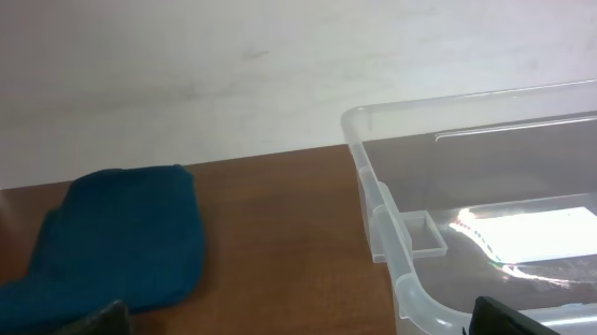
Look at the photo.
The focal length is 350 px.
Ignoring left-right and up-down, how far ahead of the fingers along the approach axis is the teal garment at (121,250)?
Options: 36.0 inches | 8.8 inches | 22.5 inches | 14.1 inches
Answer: 8.8 inches
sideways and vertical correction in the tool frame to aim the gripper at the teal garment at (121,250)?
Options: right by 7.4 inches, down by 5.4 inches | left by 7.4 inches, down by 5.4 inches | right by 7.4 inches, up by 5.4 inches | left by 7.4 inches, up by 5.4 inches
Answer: left by 7.4 inches, down by 5.4 inches
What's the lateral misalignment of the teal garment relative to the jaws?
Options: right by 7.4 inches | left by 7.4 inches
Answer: left by 7.4 inches
